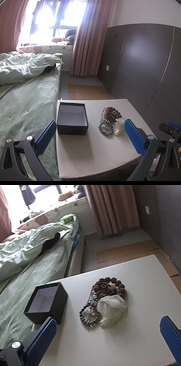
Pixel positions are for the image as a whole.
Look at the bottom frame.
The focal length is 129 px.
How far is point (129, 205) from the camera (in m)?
1.481
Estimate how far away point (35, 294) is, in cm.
38.1
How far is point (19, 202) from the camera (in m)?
1.799
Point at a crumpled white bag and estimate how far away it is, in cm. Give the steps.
Pixel: (113, 307)
Endpoints: (99, 312), (127, 307)
Span in pixels = sqrt((127 - 99)**2 + (312 - 307)**2) = 28 px
Actual span ~ 7.1 cm
Distance from the camera = focal length * actual span / span in pixels = 129 * 7.1 / 28 = 32.7 cm
